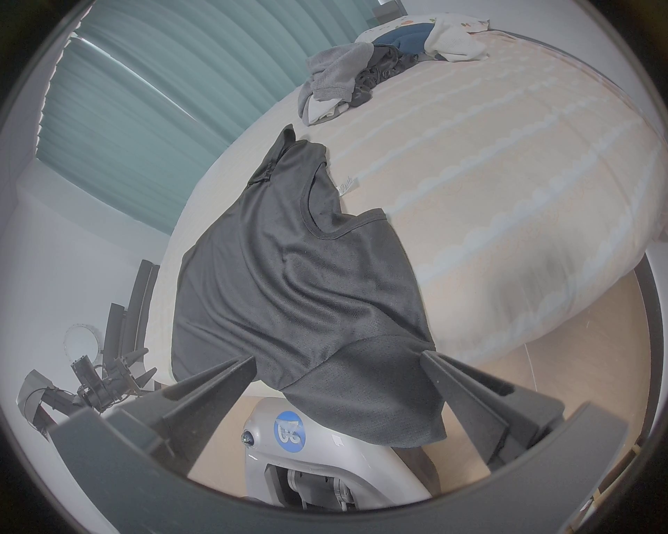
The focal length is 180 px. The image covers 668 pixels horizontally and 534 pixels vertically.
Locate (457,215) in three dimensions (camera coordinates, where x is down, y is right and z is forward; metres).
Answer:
(-0.046, 0.109, 0.137)

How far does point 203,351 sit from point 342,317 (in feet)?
0.94

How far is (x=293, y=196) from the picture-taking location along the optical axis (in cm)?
27.1

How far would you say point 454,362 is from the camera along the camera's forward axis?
2.78 inches

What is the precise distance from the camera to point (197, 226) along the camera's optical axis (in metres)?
0.57

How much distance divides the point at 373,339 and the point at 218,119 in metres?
1.88

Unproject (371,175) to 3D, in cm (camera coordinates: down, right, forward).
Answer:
(-11.4, 4.8, 20.7)

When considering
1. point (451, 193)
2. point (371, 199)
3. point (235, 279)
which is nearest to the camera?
point (451, 193)

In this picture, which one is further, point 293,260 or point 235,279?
point 235,279

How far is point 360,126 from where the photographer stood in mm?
263

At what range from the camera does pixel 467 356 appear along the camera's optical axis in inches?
4.04

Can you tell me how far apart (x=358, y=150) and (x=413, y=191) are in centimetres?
12.7

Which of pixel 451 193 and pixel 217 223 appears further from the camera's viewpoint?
pixel 217 223

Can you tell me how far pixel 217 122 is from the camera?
1095 mm

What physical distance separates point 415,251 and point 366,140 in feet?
0.66

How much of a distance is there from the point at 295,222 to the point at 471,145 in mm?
241

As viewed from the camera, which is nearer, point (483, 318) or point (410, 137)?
point (483, 318)

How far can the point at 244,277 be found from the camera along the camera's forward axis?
0.861 ft

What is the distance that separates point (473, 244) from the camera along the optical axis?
0.12 m

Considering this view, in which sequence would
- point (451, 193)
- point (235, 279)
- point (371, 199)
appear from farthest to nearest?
point (235, 279) → point (371, 199) → point (451, 193)

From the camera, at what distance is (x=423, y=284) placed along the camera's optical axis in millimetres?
135

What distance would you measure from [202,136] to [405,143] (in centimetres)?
186.4

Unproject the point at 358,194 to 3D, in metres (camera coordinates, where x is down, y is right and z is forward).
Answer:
(-0.086, 0.030, 0.206)
